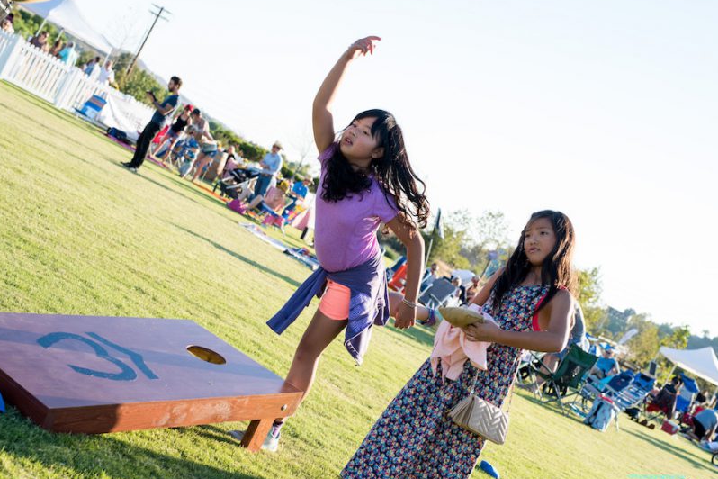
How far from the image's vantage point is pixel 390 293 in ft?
12.9

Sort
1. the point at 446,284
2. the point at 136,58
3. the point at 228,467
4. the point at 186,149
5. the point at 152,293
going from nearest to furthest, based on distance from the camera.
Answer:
the point at 228,467
the point at 152,293
the point at 446,284
the point at 186,149
the point at 136,58

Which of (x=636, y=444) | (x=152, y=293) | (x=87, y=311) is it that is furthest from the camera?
(x=636, y=444)

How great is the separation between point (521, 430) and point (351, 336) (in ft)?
20.1

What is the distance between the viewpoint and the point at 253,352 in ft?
18.0

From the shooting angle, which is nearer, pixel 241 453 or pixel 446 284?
pixel 241 453

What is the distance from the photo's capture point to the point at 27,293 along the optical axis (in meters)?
4.11

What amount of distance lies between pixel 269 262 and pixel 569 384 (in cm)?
650

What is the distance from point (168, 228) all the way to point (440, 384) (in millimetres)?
6350

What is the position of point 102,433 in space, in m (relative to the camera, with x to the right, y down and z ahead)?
(-1.00, 0.75, 2.61)

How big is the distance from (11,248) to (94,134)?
542 inches

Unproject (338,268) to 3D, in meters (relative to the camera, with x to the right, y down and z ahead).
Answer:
(-0.11, 0.15, 3.55)

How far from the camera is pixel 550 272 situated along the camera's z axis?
3.63 m

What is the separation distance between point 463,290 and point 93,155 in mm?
11028

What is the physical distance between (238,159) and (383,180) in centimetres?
2100

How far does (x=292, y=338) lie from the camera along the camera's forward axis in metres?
6.93

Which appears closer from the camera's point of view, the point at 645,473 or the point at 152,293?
the point at 152,293

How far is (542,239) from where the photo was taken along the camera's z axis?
369cm

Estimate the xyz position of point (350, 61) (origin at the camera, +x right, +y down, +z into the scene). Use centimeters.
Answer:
(-5, -95, 357)

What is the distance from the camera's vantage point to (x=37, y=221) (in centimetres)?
587

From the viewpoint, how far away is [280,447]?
391 centimetres

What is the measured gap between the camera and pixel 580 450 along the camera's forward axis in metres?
9.50

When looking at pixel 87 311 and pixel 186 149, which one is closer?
pixel 87 311
